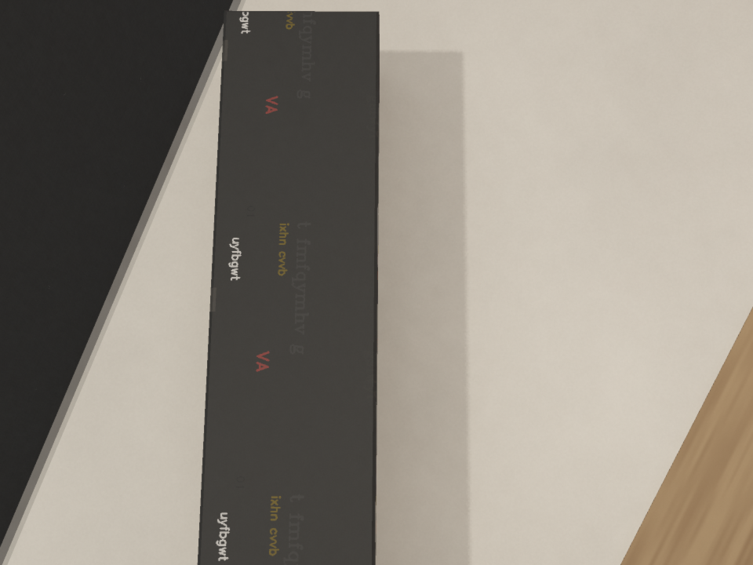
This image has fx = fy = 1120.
Give me the depth of the point at [305, 534]. (in centimeters) Just the number. 26.6
Compute the depth of the point at [210, 450] in camera coordinates. (in centimeters) Just the number. 27.2
For this image, determine the depth of the point at [329, 362]. (in centimeters) Just the number. 27.7
